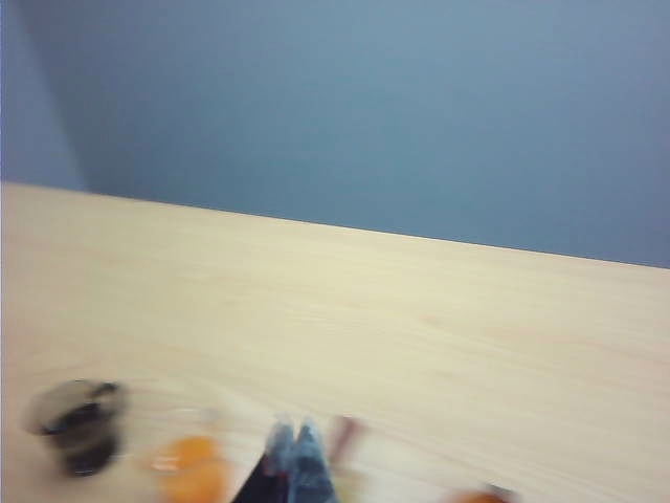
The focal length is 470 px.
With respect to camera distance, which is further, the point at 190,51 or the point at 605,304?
the point at 190,51

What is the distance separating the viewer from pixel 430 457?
41.0 cm

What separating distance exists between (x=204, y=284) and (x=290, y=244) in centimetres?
14.9

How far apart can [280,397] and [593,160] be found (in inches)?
26.54

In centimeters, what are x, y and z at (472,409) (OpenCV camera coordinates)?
(12.5, 15.1, 45.2)

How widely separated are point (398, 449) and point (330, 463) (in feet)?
0.199

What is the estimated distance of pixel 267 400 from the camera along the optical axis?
18.65 inches

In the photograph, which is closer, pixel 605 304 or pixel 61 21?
pixel 605 304

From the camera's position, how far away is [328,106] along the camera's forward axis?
0.922m

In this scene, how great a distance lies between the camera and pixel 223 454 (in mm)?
424

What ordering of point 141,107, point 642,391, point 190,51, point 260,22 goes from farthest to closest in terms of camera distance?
point 141,107 → point 190,51 → point 260,22 → point 642,391

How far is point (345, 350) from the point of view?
1.741ft

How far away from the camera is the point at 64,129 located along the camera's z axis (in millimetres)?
1131

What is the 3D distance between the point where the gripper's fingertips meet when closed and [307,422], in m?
0.375

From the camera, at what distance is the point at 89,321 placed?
60.1 centimetres

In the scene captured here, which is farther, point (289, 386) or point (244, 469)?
point (289, 386)

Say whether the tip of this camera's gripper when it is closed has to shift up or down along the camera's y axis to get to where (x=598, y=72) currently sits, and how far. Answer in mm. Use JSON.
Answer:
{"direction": "up", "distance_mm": 313}

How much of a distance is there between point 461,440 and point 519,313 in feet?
0.662

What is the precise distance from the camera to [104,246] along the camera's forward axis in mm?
767

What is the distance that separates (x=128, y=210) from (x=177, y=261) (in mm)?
241

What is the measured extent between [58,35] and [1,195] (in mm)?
353

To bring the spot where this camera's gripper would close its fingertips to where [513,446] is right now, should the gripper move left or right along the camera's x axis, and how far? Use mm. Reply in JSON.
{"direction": "right", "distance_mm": 158}

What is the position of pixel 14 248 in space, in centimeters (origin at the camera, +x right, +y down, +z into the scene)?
(-53.1, -0.2, 77.6)

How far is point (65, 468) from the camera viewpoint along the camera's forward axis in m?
0.413

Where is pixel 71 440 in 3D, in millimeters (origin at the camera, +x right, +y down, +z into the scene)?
(-221, 157, 393)

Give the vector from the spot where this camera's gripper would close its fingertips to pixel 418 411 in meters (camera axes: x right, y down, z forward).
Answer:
(0.082, 0.116, 0.357)

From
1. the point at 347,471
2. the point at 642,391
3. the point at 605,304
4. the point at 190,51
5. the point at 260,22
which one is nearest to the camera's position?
the point at 347,471
